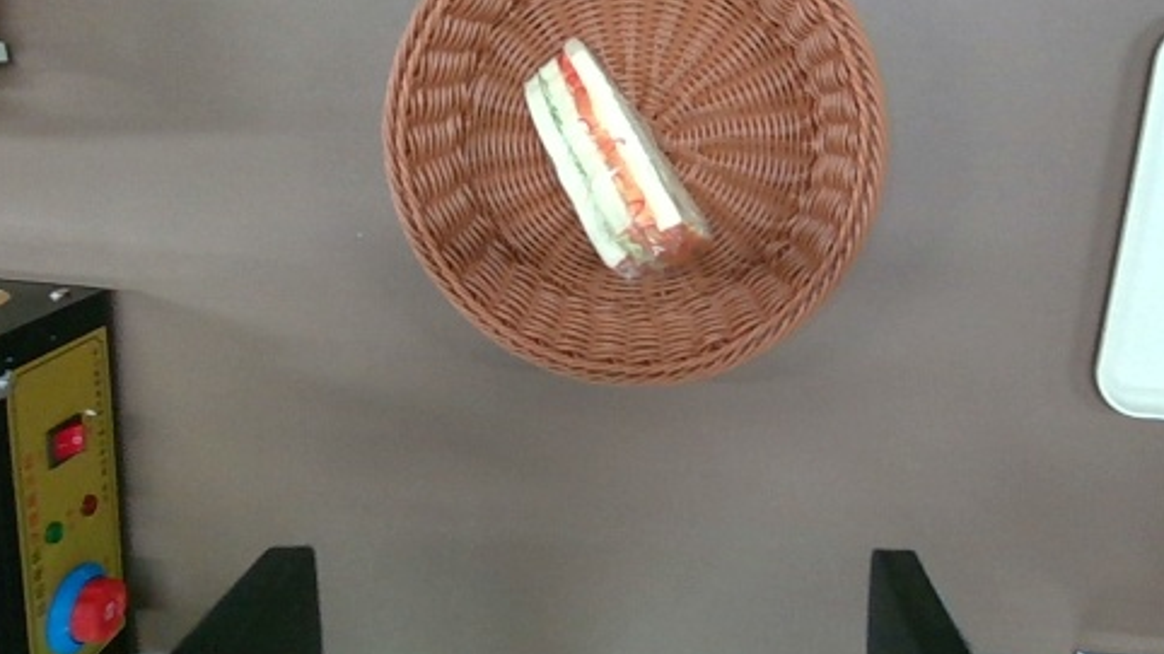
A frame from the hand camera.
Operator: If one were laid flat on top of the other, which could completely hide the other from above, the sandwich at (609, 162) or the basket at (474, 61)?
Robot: the basket
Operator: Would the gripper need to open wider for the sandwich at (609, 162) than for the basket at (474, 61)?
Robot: no
